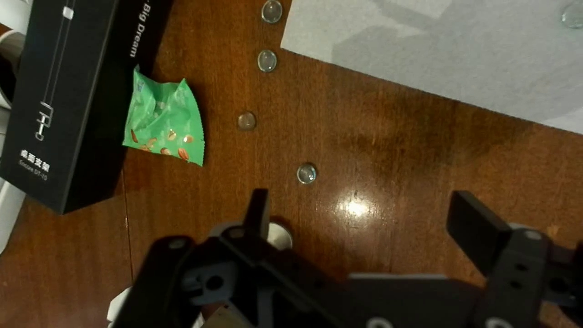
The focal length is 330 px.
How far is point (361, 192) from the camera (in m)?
0.308
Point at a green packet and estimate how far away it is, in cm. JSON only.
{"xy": [166, 118], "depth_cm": 32.5}
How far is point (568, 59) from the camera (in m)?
0.247
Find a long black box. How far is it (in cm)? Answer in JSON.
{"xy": [64, 114], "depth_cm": 30.6}
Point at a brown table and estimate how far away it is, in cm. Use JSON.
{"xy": [196, 200], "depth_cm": 36.1}
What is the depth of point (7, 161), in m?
0.339
